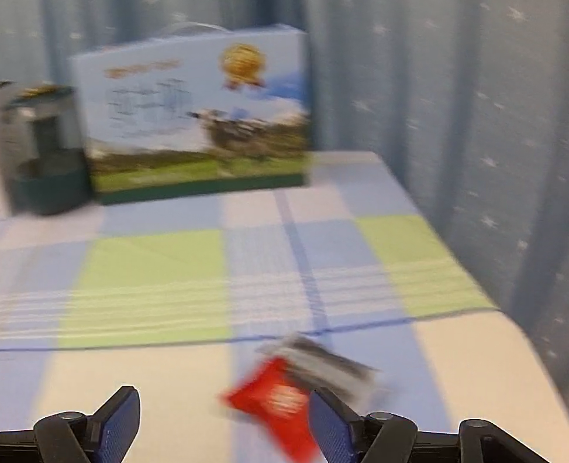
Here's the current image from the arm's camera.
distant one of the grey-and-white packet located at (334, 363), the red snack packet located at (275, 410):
the grey-and-white packet
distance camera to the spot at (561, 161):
0.691 m
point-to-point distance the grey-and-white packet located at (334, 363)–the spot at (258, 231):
0.220 m
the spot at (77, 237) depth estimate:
0.480 m
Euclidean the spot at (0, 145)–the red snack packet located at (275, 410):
0.511 m
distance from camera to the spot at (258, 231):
0.480 m
